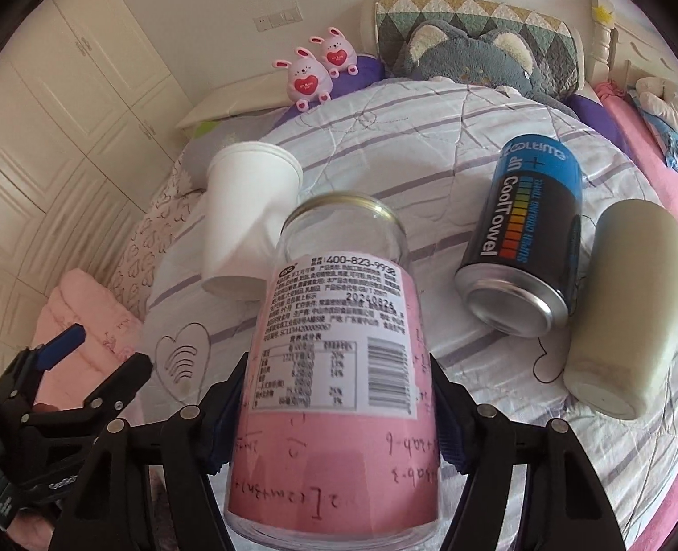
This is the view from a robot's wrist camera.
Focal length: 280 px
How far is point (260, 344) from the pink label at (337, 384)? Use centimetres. ~3.0 centimeters.
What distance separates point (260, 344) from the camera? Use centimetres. ~8.3 centimeters.
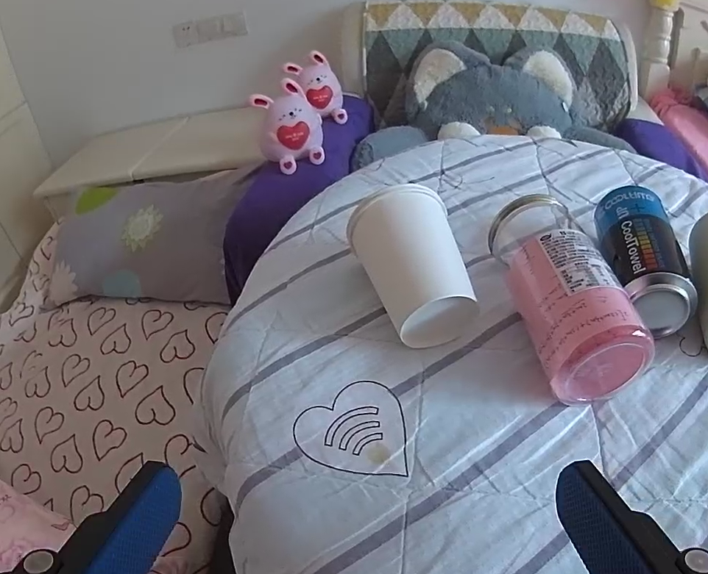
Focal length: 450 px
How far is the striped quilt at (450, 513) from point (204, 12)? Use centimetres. ~149.9 centimeters.
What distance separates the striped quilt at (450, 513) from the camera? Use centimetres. ~20.7 centimeters.
